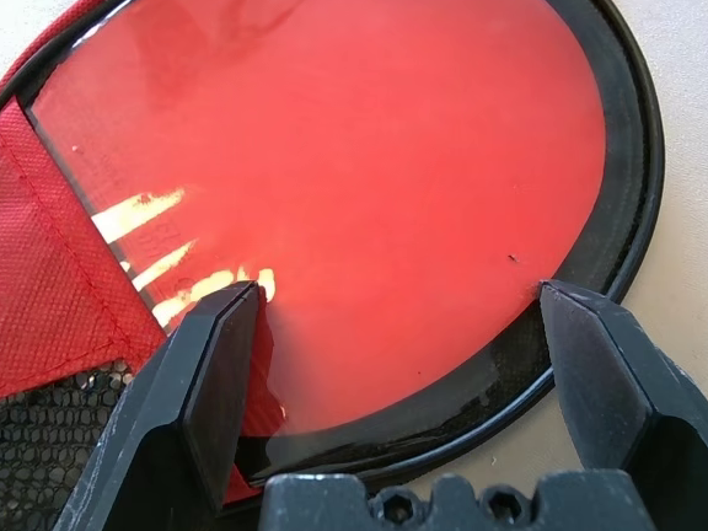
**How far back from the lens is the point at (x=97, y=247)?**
138 mm

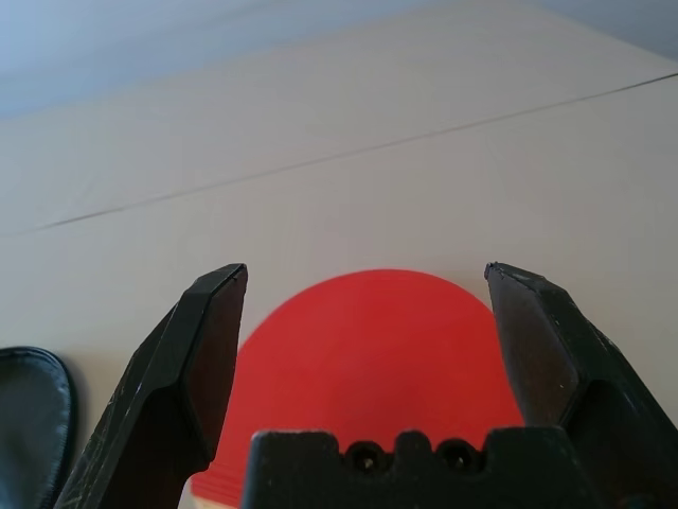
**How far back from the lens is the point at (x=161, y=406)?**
76 mm

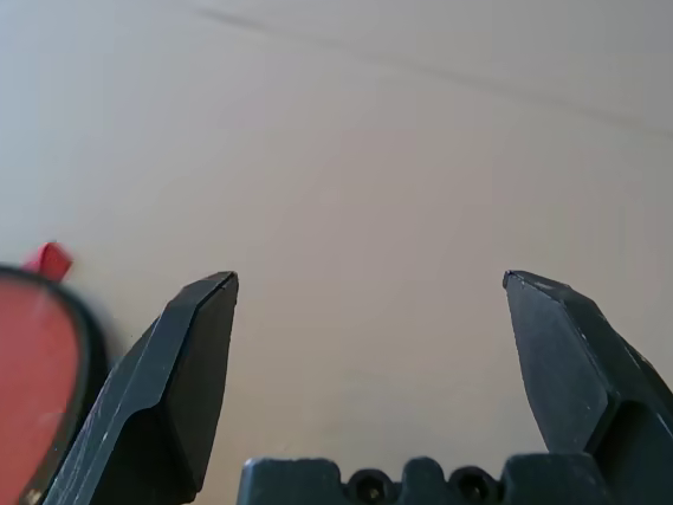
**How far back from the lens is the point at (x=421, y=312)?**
246 mm

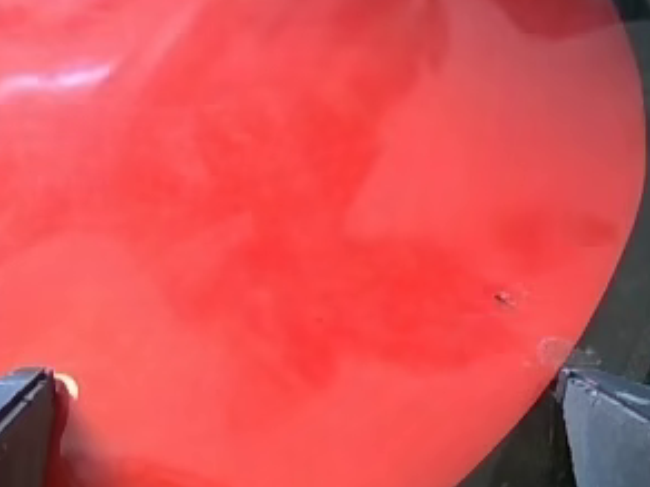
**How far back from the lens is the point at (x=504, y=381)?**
129 mm

